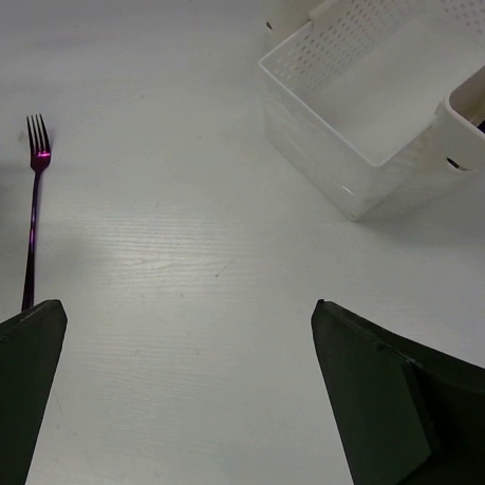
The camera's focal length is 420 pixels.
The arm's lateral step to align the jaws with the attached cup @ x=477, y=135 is 16 centimeters to the right.
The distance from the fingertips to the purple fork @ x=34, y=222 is 32 centimeters.
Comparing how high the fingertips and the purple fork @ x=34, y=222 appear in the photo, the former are lower.
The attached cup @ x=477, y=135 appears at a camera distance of 22 centimeters.
